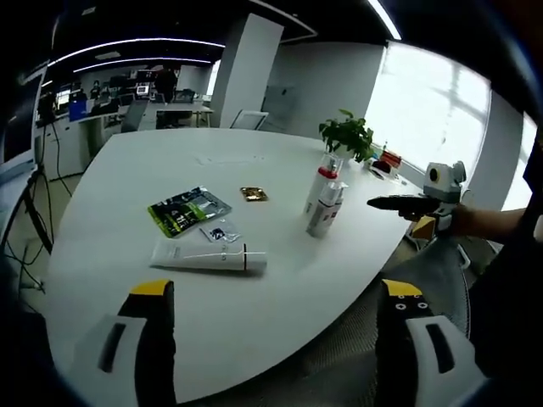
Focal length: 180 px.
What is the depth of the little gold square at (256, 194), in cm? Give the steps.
Physical size ≈ 6.3 cm
Edge pixels: (242, 194), (265, 194)
Apparent size = 265 − 242 = 23 px
Depth = focal length × physical size ÷ apparent size = 180 × 6.3 ÷ 23 = 49.3 cm
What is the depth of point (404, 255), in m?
1.570
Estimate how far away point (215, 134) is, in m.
0.951
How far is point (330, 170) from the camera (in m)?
0.380
